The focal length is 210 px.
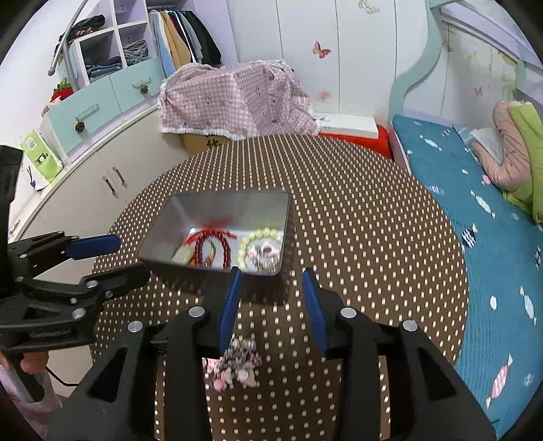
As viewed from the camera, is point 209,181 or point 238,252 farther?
point 209,181

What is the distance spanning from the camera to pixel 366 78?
3.507 feet

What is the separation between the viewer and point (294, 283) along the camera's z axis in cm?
20.9

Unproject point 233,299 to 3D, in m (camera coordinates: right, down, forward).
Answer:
(-0.017, 0.036, 0.092)

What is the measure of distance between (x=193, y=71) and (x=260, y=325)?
137.5cm

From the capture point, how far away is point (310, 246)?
0.773 feet

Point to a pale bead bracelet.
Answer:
(258,237)

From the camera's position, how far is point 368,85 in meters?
1.102

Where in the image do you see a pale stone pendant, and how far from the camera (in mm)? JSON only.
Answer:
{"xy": [183, 254], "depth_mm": 232}

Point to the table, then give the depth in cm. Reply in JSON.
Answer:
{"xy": [373, 237], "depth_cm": 22.9}

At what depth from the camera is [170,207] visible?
0.229 meters

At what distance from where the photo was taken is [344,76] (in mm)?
1117

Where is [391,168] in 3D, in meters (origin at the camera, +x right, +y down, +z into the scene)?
(0.211, -0.093, 0.316)

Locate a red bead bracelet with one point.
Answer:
[212, 244]

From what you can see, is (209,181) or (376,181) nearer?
(376,181)

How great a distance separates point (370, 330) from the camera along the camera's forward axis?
0.205 ft

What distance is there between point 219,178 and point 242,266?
0.632 ft

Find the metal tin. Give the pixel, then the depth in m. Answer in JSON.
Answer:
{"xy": [217, 200], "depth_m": 0.227}

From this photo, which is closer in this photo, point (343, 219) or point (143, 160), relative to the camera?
point (343, 219)

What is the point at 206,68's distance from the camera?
1077mm

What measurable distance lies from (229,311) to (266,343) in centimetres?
11.3

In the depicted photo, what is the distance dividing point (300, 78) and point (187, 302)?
1537 millimetres
